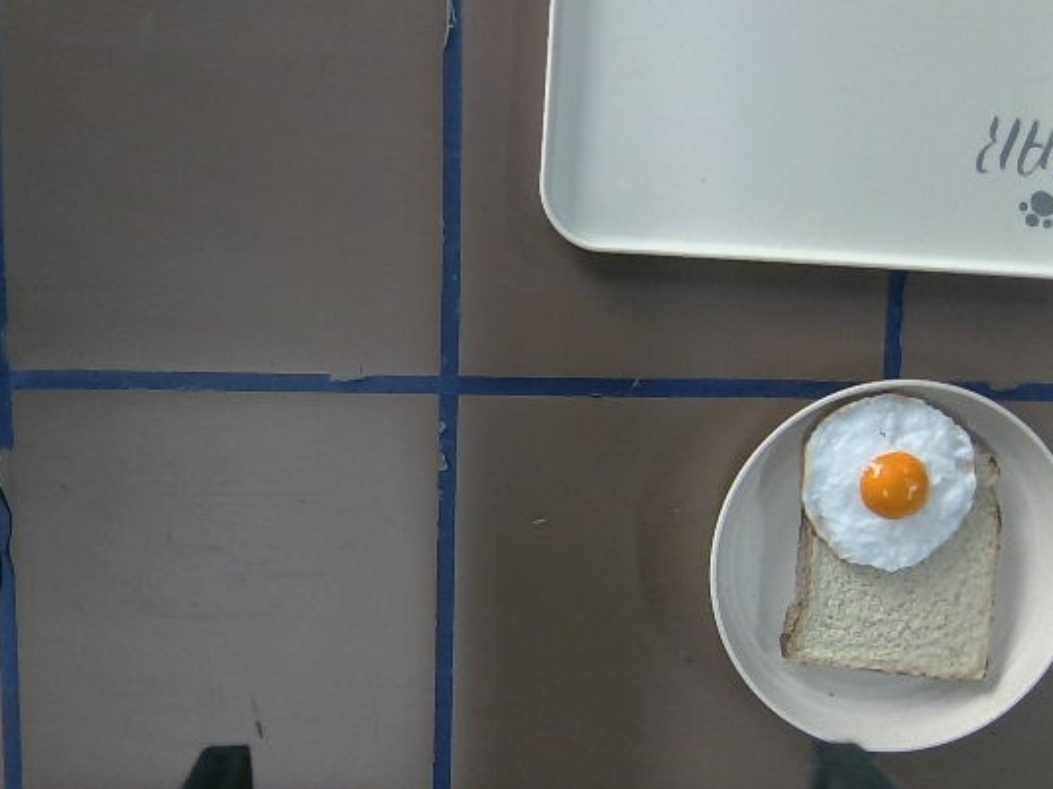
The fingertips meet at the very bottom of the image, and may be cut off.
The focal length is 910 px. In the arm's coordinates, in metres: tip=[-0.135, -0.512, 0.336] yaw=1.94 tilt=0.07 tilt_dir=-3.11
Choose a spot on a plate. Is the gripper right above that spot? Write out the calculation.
Plate: at (876, 711)
Going straight down, the gripper lands at: (466, 514)
Error right in the picture ≈ 0.225 m
Error up in the picture ≈ -0.115 m
Picture right, in the arm's axes = (cos(yaw), sin(yaw)) = (cos(1.94), sin(1.94)) = (-0.361, 0.933)
Picture up, in the arm's axes = (-sin(yaw), cos(yaw)) = (-0.933, -0.361)
Move = error right × picture right + error up × picture up = 0.225 × (-0.361, 0.933) + (-0.115) × (-0.933, -0.361) = (0.026, 0.251) m
Target = tip + move = (-0.135, -0.512) + (0.026, 0.251) = (-0.109, -0.261) m
Length of the move = √(0.026² + 0.251²) = 0.252 m
Lined up (within 0.02 m)? 0.252 ≥ 0.02, so no
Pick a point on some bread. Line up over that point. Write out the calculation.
Bread: at (922, 618)
Going straight down, the gripper lands at: (466, 514)
Error right in the picture ≈ 0.246 m
Error up in the picture ≈ -0.061 m
Picture right, in the arm's axes = (cos(yaw), sin(yaw)) = (cos(1.94), sin(1.94)) = (-0.361, 0.933)
Picture up, in the arm's axes = (-sin(yaw), cos(yaw)) = (-0.933, -0.361)
Move = error right × picture right + error up × picture up = 0.246 × (-0.361, 0.933) + (-0.061) × (-0.933, -0.361) = (-0.032, 0.252) m
Target = tip + move = (-0.135, -0.512) + (-0.032, 0.252) = (-0.167, -0.260) m
Length of the move = √((-0.032)² + 0.252²) = 0.254 m
Lined up before moving (within 0.02 m)? 0.254 ≥ 0.02, so no
